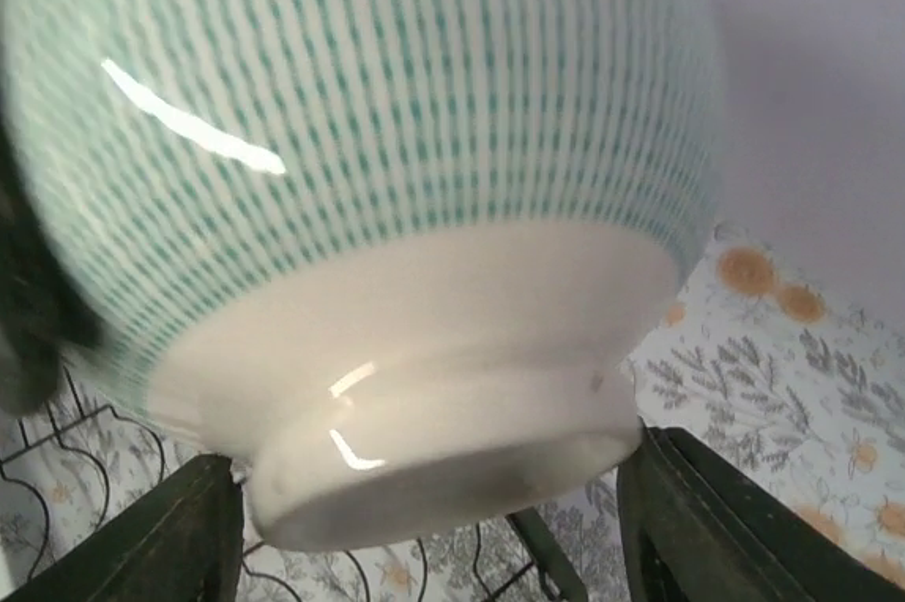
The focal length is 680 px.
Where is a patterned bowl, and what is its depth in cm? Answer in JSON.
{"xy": [361, 78], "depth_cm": 6.0}
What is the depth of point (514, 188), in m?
0.07
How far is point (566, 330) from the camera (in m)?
0.07
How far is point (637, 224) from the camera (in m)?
0.07
